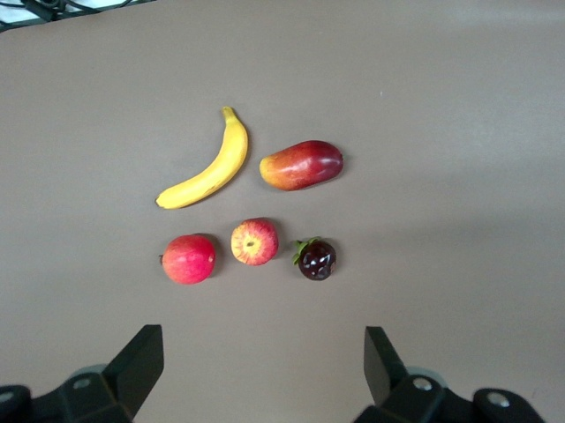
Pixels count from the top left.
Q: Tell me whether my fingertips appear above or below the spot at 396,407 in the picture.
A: above
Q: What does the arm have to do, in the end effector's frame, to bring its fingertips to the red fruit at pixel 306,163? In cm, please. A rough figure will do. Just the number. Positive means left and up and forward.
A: [-4, +11, +32]
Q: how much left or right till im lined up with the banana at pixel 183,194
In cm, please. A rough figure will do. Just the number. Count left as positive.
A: +15
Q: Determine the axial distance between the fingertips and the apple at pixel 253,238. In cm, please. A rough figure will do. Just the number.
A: 33
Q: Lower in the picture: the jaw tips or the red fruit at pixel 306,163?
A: the jaw tips
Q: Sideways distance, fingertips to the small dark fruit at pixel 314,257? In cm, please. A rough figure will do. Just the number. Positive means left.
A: -5
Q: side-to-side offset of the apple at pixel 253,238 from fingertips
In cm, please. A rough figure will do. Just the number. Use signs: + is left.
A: +4
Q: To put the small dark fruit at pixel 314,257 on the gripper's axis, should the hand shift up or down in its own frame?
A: down
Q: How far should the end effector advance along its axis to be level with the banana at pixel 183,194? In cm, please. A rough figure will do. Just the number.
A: 37
